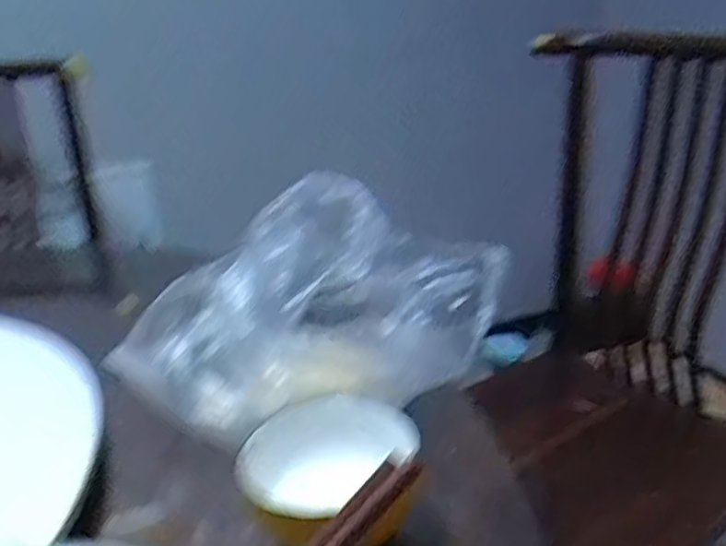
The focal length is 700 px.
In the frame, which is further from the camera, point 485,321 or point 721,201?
point 721,201

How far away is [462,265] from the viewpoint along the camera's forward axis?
718 millimetres

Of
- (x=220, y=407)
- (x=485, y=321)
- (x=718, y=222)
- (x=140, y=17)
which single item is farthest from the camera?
(x=718, y=222)

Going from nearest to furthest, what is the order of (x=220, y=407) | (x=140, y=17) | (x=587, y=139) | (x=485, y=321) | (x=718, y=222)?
(x=220, y=407) < (x=485, y=321) < (x=587, y=139) < (x=140, y=17) < (x=718, y=222)

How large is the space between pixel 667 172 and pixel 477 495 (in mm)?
780

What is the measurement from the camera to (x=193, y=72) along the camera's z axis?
1186 mm

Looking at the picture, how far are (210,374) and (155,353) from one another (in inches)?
2.31

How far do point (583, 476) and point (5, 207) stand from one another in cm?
122.5

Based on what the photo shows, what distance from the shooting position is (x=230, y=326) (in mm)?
532

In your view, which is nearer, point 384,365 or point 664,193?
point 384,365

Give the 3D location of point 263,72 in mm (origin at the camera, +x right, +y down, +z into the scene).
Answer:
(-158, -317, 1104)

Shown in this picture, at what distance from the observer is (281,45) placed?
99.5cm

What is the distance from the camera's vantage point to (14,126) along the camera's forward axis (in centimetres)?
129.1

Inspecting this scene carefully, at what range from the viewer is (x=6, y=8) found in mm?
1191

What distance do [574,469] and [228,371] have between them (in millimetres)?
961

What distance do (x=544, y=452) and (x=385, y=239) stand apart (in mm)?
781

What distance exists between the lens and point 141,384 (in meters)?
0.560

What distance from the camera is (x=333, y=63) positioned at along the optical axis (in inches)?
39.63

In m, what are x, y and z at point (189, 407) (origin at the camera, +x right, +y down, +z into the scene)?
(-0.136, 0.105, 0.546)

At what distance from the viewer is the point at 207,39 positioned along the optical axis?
3.595 feet

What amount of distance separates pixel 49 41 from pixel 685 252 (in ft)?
4.285

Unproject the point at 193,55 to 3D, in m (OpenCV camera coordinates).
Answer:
(-0.280, -0.360, 1.156)

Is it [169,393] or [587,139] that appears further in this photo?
[587,139]
